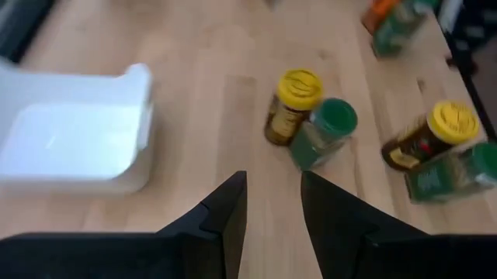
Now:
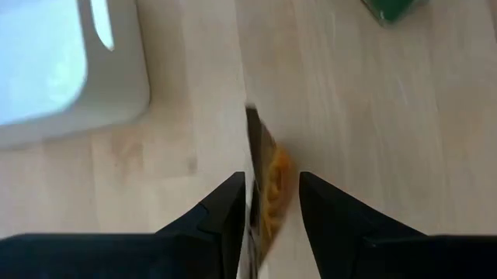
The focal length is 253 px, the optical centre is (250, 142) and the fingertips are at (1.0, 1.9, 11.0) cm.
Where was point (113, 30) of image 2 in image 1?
[148, 138]
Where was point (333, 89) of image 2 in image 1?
[267, 201]
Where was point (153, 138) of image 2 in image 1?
[139, 209]
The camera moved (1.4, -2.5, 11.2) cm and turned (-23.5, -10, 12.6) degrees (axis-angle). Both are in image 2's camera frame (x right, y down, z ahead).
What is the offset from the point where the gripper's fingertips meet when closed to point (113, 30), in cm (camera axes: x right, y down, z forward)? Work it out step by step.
In image 1: (148, 138)
Lens distortion: small
With the camera's turn undone = (148, 138) rotated by (23.5, 10, -12.6) degrees = (181, 50)
Disparity in x = 181 − 113 = 68 px
Pixels from centre = 181 − 250 = -69 px
Depth = (focal length × move right − pixels from centre × move ahead) / disparity = (253 × 1.4 − (-69) × 11.2) / 68 = (354.2 − (-772.8)) / 68 = 1127 / 68 = 16.6 cm
Right of the camera = (x − centre x) × depth / focal length = (113 − 250) × 16.6 / 253 = -9.0 cm
Down from the camera = (y − centre y) × depth / focal length = (30 − 142) × 16.6 / 253 = -7.3 cm
Offset = (right, down, depth) − fingertips = (-9.0, -7.3, 16.6) − (1.0, 1.9, 11.0) = (-10.0, -9.2, 5.6) cm
Would the fingertips close on that exact spot? no
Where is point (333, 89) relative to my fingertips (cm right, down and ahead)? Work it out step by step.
In image 1: (267, 201)
Lens distortion: small
With the camera's turn undone = (267, 201) rotated by (23.5, 10, -12.6) degrees = (314, 86)
Disparity in x = 314 − 333 = -19 px
Pixels from centre = 314 − 250 = 64 px
Depth = (focal length × move right − pixels from centre × move ahead) / disparity = (253 × 1.4 − 64 × 11.2) / (-19) = (354.2 − 716.8) / (-19) = -362.6 / (-19) = 19.1 cm
Right of the camera = (x − centre x) × depth / focal length = (333 − 250) × 19.1 / 253 = 6.3 cm
Down from the camera = (y − centre y) × depth / focal length = (89 − 142) × 19.1 / 253 = -4.0 cm
Offset = (right, down, depth) − fingertips = (6.3, -4.0, 19.1) − (1.0, 1.9, 11.0) = (5.3, -5.9, 8.1) cm
Would the fingertips close on that exact spot? no
